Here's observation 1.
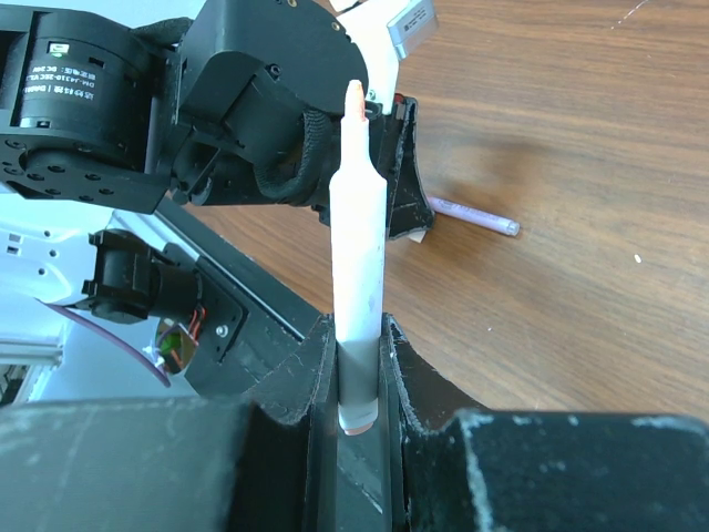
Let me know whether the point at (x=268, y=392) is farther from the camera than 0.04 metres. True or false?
true
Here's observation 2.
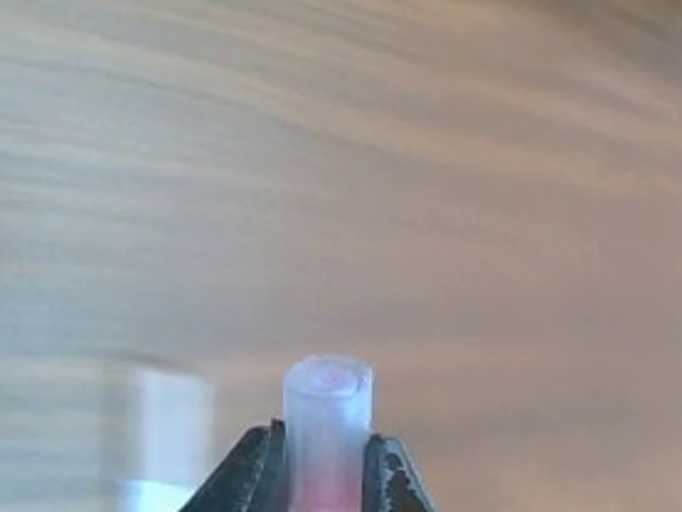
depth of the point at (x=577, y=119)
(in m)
0.361 metres
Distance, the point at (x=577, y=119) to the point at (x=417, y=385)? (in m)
0.121 metres
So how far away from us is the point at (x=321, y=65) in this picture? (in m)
0.293 metres
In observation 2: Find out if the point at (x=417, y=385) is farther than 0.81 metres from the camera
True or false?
false
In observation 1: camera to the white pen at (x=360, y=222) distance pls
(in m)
0.100 metres
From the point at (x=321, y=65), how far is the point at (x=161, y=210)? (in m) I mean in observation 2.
0.068 metres
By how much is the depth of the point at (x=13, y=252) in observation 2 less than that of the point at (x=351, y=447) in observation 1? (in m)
0.132 metres
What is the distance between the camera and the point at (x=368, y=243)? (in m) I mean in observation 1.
0.104 metres
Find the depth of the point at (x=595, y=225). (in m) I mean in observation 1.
0.307 metres
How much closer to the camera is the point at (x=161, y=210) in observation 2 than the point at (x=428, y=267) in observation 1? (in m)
0.110 metres
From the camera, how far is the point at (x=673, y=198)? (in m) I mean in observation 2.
0.401 metres
